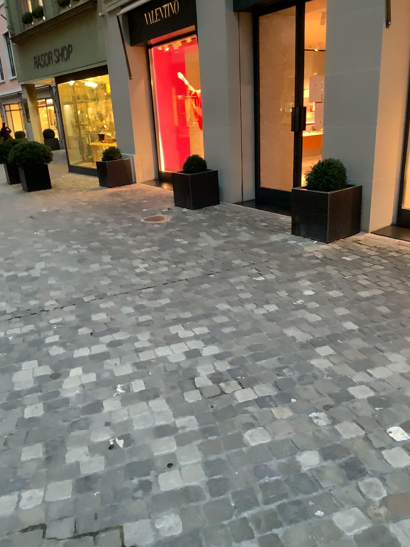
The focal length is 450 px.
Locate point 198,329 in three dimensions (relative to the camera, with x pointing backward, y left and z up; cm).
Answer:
(-291, 4, -40)

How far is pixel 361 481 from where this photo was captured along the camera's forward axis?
64.9 inches

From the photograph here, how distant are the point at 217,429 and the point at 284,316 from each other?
3.98ft

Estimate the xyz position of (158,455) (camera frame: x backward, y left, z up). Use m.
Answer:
(-1.85, 0.19, -0.76)

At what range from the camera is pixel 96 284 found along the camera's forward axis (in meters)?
3.84

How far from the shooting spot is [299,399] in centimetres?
213

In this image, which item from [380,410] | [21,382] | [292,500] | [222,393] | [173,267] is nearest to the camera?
[292,500]

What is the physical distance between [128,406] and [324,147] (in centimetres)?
379

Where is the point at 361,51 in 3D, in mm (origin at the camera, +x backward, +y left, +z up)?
(-4395, -1523, 2099)

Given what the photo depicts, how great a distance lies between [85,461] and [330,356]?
138 cm

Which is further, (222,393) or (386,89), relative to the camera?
(386,89)

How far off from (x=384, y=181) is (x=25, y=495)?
165 inches

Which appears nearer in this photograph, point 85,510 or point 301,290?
point 85,510

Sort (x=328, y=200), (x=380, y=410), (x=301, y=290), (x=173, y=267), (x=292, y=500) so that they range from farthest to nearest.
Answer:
1. (x=328, y=200)
2. (x=173, y=267)
3. (x=301, y=290)
4. (x=380, y=410)
5. (x=292, y=500)

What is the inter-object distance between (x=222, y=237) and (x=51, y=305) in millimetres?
2095

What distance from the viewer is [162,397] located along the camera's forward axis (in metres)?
2.23

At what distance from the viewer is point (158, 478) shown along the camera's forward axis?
1.73 m

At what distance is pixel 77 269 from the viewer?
4.25 meters

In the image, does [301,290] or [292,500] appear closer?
[292,500]

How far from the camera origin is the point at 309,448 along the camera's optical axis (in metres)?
1.82

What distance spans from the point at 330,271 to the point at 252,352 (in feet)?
4.87

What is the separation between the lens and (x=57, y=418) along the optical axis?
83.3 inches

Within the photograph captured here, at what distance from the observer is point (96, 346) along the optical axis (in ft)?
9.12
